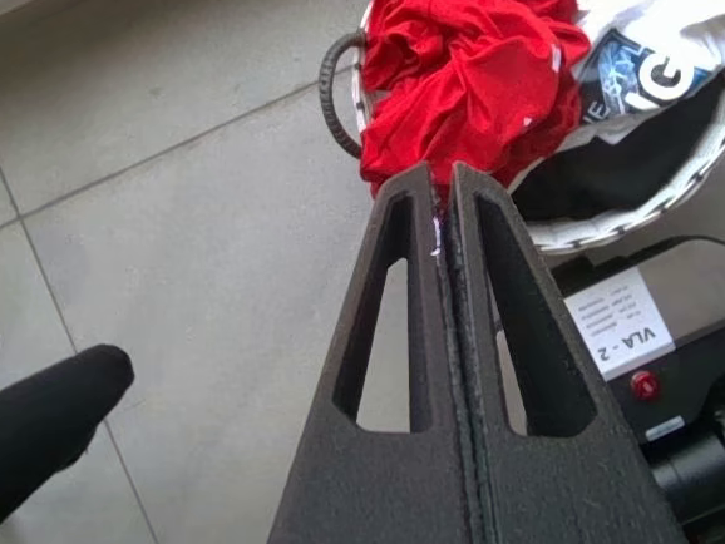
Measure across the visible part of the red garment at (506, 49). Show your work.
True size ~ 21.1 cm
Edge pixels: (364, 59), (588, 44)
Apparent size = sqrt((588 - 364)**2 + (59 - 44)**2) = 225 px
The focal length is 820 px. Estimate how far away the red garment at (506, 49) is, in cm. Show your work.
Distance = focal length * true size / apparent size = 820 * 21.1 / 225 = 76.9 cm
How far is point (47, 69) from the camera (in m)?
1.235
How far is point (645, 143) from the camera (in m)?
0.798
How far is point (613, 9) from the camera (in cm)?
77.6
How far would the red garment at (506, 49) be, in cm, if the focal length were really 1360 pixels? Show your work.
Distance = focal length * true size / apparent size = 1360 * 21.1 / 225 = 127.5 cm
